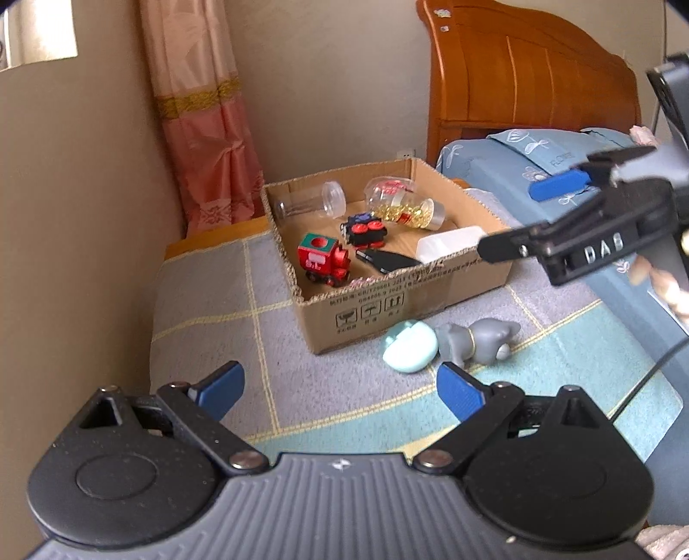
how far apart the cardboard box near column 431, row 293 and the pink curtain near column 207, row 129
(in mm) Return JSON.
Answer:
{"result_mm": 690}
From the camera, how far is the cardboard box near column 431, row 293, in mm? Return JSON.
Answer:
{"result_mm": 314}
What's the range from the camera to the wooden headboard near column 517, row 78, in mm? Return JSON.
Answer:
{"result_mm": 945}
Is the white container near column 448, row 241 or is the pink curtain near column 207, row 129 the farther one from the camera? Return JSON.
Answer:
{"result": "pink curtain"}
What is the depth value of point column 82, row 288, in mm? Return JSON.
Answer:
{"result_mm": 283}
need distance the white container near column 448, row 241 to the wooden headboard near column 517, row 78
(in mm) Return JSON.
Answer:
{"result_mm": 1167}
